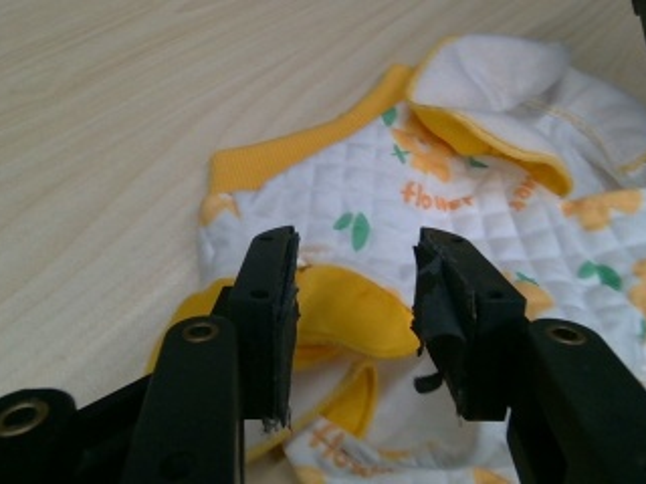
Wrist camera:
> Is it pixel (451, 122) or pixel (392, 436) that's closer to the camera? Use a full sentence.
Of pixel (451, 122) and pixel (392, 436), nearest the camera position is pixel (392, 436).
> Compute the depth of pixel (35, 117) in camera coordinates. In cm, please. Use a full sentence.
In camera coordinates, pixel (35, 117) has a depth of 17.6 cm.
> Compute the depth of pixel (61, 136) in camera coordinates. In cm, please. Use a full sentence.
Looking through the camera, pixel (61, 136) is about 17.4 cm away.
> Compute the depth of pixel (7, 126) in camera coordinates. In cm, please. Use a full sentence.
From where the picture was taken, pixel (7, 126) is about 17.3 cm away.
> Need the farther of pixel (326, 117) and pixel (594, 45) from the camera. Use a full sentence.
Checking pixel (326, 117) against pixel (594, 45), the farther from the camera turns out to be pixel (594, 45).
